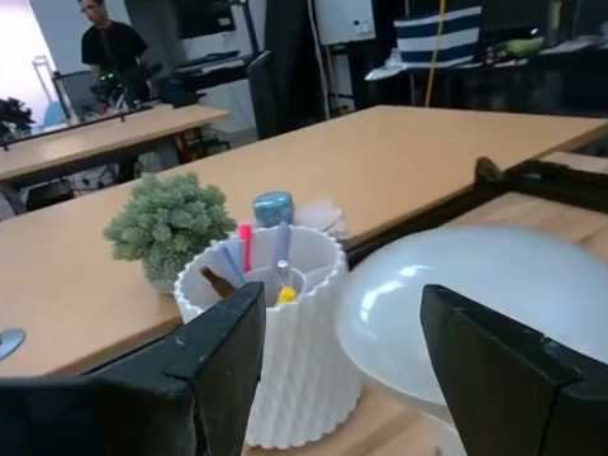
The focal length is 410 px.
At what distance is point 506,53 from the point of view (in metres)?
1.971

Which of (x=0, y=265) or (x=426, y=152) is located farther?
(x=426, y=152)

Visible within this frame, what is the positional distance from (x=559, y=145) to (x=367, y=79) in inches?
75.47

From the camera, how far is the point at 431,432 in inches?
11.04

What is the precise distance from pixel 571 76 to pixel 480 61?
0.422m

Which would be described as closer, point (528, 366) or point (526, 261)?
point (528, 366)

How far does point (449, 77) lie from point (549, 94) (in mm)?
476

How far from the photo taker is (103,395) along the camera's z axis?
3.6 centimetres

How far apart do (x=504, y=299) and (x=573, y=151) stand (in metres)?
0.812

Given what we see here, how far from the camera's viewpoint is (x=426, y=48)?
82.56 inches

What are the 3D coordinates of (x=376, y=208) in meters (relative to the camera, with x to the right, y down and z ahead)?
(0.114, -0.031, 0.645)

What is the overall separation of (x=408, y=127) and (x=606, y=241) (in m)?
0.682

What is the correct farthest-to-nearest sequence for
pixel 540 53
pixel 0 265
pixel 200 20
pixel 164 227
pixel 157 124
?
pixel 200 20 > pixel 157 124 > pixel 540 53 > pixel 0 265 > pixel 164 227

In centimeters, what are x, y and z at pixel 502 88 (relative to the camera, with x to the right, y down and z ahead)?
(96.1, -67.9, 199.2)

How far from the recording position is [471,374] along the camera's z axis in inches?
3.11

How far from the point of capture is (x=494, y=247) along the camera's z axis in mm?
149

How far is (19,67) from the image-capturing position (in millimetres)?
3506

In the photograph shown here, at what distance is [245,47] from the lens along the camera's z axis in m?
3.310

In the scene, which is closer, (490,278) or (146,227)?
(490,278)

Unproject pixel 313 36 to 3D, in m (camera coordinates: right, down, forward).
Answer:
(0.086, -1.777, 3.803)

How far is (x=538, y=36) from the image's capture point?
2.027 m

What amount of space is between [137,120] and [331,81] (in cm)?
209.8

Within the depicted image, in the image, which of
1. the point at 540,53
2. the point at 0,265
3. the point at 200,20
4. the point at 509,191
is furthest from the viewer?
the point at 200,20
